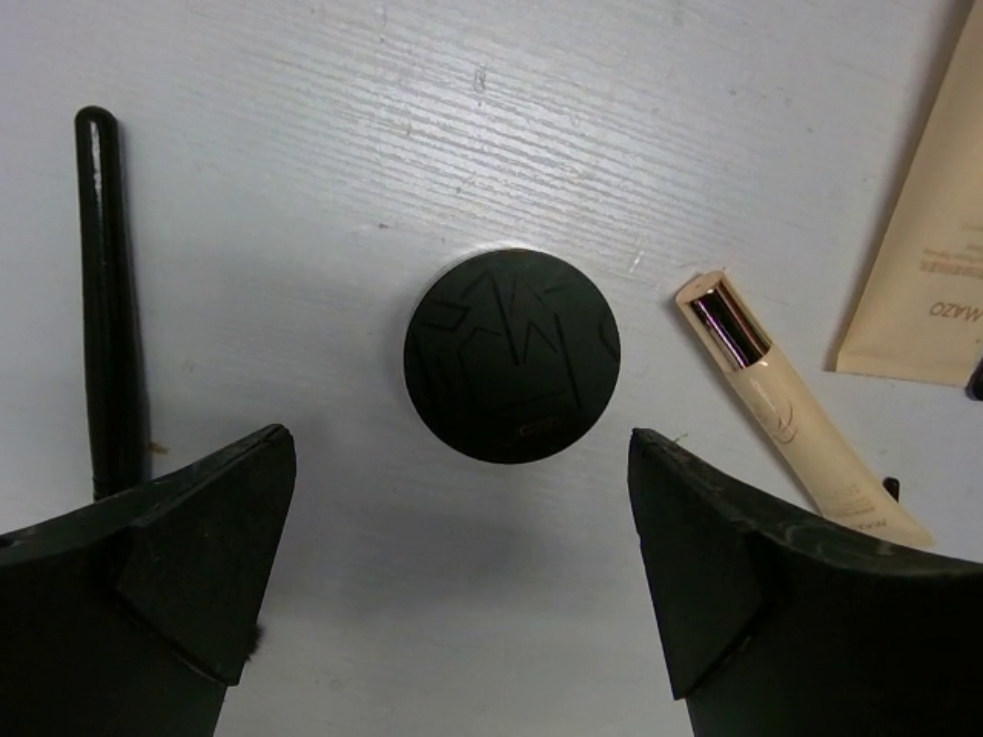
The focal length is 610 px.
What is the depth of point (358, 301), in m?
0.19
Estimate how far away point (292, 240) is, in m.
0.18
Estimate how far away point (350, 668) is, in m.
0.22
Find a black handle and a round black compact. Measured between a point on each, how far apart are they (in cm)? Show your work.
Black handle: at (103, 290), depth ≈ 17.3 cm
Round black compact: at (513, 353), depth ≈ 17.0 cm
Difference across the image ≈ 12.0 cm
Depth difference = 17.3 − 17.0 = 0.3 cm
Straight-line distance = √(difference across the image² + depth difference²) = √(12.0² + 0.3²) = 12.0 cm
